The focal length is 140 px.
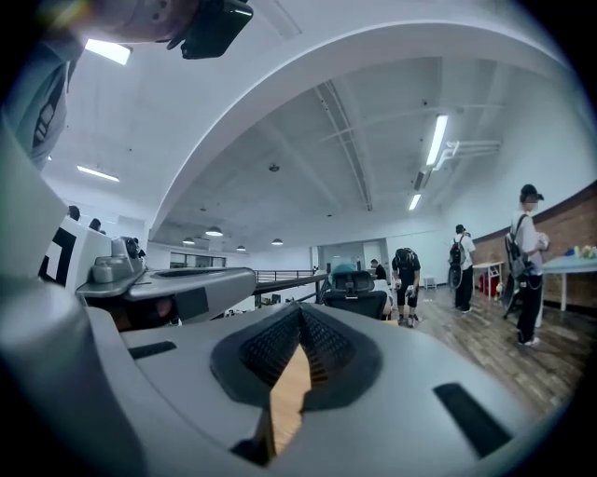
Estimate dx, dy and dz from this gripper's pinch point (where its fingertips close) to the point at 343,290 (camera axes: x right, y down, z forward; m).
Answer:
(0.349, 0.365, 0.937)

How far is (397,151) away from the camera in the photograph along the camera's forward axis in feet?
8.143

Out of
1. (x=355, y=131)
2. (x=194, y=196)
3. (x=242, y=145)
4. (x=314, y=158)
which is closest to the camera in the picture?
(x=355, y=131)

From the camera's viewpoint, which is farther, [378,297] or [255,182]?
[255,182]

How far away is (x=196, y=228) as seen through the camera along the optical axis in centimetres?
633.4

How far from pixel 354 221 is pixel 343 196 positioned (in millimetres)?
1513

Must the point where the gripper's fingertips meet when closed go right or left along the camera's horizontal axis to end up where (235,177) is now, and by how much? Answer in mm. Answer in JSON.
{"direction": "left", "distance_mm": 1833}

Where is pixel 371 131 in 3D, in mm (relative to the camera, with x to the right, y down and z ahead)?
(1351, -1992, 2131)

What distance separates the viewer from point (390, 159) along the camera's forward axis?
2779mm

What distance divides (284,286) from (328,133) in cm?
279.0

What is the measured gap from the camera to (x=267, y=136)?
2.407 m

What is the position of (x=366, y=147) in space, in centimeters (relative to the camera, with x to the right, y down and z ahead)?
(139.2, -189.1, 252.8)

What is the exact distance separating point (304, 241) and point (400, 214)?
14.172ft

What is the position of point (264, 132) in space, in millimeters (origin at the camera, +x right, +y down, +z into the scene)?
(-686, -2013, 2313)

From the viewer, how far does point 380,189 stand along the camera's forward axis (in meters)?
4.144

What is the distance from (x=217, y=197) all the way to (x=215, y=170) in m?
1.441

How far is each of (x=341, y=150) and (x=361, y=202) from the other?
2.905 metres

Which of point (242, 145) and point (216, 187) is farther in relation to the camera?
point (216, 187)

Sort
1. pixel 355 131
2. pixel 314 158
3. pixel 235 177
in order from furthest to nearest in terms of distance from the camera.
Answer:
pixel 235 177, pixel 314 158, pixel 355 131

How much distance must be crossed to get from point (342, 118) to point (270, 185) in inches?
109.55

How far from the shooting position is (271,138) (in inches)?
96.71

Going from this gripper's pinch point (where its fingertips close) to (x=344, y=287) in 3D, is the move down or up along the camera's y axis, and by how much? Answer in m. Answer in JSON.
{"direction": "down", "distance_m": 0.342}

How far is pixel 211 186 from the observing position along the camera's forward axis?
3922mm

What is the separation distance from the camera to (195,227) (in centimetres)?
631.3

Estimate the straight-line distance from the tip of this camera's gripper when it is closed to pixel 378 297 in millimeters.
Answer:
1101

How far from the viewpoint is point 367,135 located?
87.84 inches

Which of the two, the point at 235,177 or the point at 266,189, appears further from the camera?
the point at 266,189
